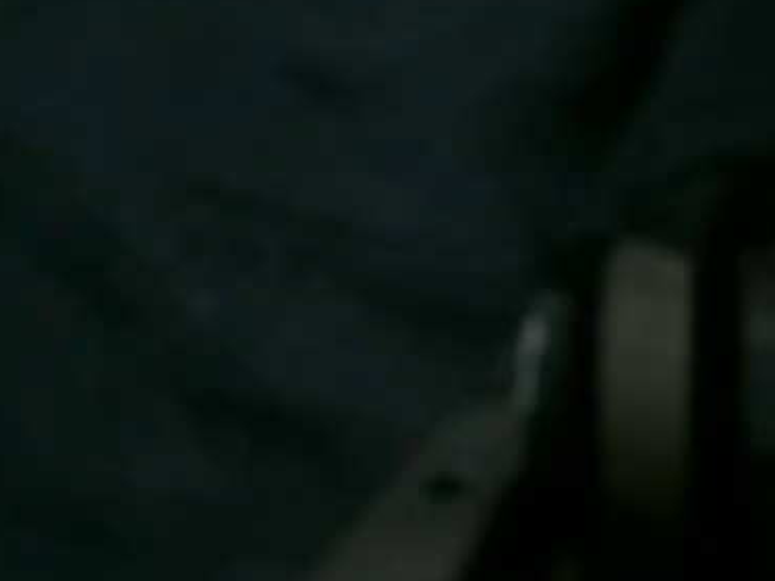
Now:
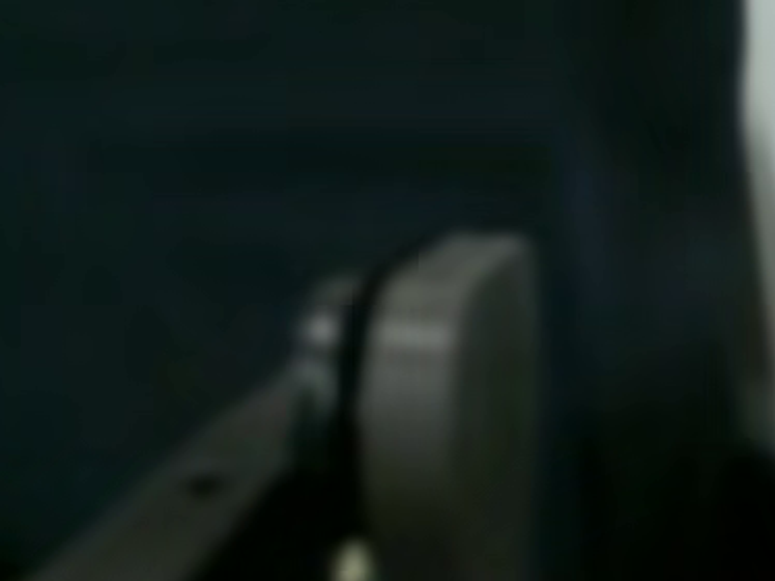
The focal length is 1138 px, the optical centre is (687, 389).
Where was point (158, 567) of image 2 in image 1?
on the gripper
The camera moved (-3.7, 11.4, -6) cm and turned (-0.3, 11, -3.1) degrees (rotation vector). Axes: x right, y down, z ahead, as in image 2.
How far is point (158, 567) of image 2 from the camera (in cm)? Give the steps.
Match in image 1: it moves with the camera, so can't triangulate
Depth: about 7.3 cm
